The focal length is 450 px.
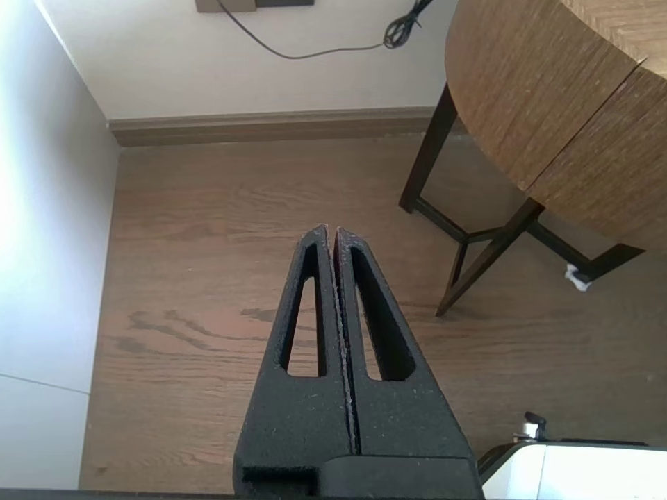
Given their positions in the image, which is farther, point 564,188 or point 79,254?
point 79,254

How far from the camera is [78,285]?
2.584 feet

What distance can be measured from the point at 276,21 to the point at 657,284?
0.879m

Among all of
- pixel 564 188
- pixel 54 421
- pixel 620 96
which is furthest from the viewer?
pixel 54 421

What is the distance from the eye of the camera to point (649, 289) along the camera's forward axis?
93.5cm

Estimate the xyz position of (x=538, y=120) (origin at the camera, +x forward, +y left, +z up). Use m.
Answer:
(0.409, -0.177, 0.113)

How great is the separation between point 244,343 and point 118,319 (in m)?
0.262

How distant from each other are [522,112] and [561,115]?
40mm

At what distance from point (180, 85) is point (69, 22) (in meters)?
0.215

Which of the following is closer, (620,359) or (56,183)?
(56,183)

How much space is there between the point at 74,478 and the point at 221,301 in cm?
41.2

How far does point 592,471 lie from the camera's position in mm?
495

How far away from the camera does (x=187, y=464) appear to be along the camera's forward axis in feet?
2.622

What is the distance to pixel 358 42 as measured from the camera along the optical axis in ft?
2.672

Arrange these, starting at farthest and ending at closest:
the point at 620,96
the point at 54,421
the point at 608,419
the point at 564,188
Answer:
the point at 608,419
the point at 54,421
the point at 564,188
the point at 620,96

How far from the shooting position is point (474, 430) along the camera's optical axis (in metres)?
0.830

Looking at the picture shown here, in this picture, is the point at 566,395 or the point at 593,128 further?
the point at 566,395

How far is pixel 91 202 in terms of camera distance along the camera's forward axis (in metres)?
0.843

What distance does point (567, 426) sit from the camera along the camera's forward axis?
0.835 m

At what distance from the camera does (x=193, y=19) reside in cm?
72.3

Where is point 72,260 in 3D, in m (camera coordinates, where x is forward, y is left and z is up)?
(0.764, 0.464, -0.019)

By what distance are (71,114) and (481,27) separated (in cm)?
69.2

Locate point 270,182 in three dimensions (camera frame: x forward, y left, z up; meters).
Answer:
(0.997, 0.141, 0.148)
